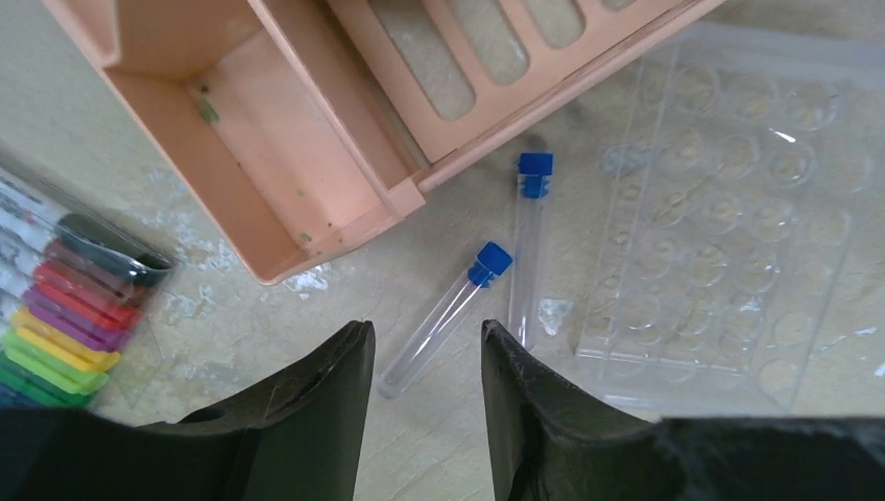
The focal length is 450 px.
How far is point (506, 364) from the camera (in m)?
0.10
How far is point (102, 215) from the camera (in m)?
0.19
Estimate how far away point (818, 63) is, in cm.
16.9
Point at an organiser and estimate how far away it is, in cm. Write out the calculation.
Pixel: (745, 161)
Opposite edges: (611, 207), (851, 238)
Apparent size = √((851 - 611)² + (238 - 207)²) = 242 px
Real size ≈ 10.2 cm
Distance from the camera = focal length × real size / apparent size = 450 × 10.2 / 242 = 19.0 cm
